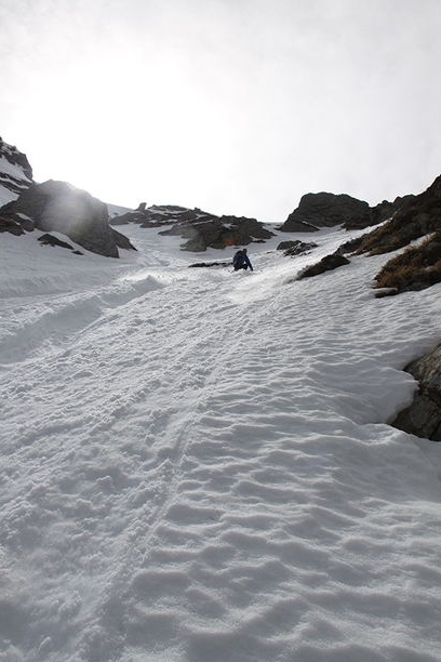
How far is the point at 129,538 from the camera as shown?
303 cm

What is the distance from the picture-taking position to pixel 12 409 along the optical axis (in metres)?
6.04

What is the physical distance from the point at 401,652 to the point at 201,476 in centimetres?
223

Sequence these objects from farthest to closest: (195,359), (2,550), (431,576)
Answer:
(195,359)
(2,550)
(431,576)

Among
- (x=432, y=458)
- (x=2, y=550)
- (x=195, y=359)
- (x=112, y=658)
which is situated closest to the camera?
(x=112, y=658)

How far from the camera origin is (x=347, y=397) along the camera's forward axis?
16.9 ft

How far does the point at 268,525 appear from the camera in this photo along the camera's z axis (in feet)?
10.2

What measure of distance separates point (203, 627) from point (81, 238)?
32277mm

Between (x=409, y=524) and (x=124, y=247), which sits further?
(x=124, y=247)

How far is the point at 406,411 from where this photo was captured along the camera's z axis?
15.7 feet

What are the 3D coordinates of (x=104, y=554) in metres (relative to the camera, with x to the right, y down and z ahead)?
(-1.06, 2.03, 2.94)

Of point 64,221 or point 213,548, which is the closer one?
point 213,548

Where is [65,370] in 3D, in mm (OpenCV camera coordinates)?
(-3743, 949, 7780)

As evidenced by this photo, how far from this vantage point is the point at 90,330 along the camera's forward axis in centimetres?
1122

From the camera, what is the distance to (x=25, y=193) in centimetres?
3504

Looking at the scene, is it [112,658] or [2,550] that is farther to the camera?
[2,550]

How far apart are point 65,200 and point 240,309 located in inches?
1175

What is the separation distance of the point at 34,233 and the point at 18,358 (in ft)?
79.5

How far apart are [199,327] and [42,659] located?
823 cm

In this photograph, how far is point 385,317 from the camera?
759 cm

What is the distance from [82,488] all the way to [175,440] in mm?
1239

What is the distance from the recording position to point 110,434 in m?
4.81

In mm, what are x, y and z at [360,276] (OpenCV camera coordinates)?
(5036, -1968, 11557)
